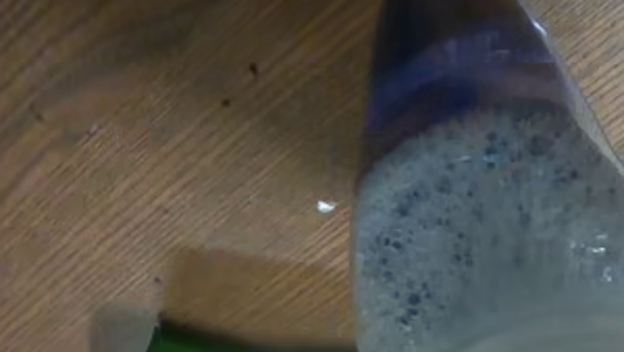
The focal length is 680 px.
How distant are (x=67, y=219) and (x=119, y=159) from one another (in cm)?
2.7

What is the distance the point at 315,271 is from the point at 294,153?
0.134ft

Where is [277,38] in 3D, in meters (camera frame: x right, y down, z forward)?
(-0.008, -0.035, 0.176)

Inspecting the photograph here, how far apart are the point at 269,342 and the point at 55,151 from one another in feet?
0.285

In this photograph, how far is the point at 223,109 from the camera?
0.615 feet

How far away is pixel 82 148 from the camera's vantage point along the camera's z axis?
7.82 inches

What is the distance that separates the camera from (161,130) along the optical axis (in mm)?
193

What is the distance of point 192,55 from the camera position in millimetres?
181

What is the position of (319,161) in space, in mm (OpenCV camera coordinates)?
(3, -4, 192)

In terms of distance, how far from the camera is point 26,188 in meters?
0.207

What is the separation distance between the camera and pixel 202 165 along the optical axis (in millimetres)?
197

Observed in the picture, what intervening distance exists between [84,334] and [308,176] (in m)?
0.095

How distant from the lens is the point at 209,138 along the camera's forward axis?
192 millimetres

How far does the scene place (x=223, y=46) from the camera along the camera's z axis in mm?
179

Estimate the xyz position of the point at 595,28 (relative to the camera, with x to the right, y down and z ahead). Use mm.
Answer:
(72, -38, 163)

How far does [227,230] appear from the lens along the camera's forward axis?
0.678 feet
